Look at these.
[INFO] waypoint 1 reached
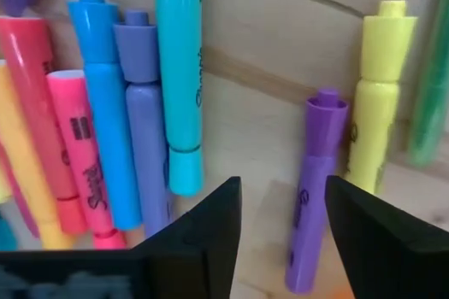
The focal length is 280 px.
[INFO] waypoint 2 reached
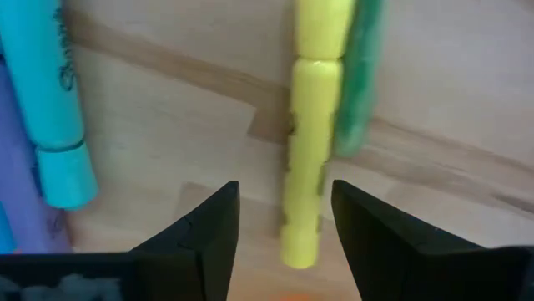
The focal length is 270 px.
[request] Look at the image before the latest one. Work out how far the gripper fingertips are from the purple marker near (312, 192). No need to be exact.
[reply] About 3 centimetres.
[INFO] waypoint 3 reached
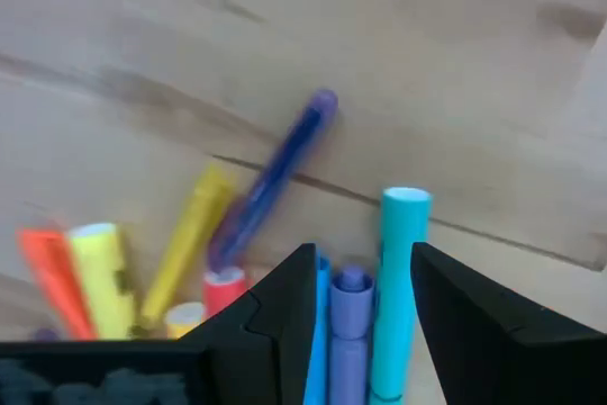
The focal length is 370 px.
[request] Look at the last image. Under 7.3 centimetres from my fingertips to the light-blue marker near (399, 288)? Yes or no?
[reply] Yes.
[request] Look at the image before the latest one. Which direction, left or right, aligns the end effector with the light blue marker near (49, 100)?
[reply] Left.
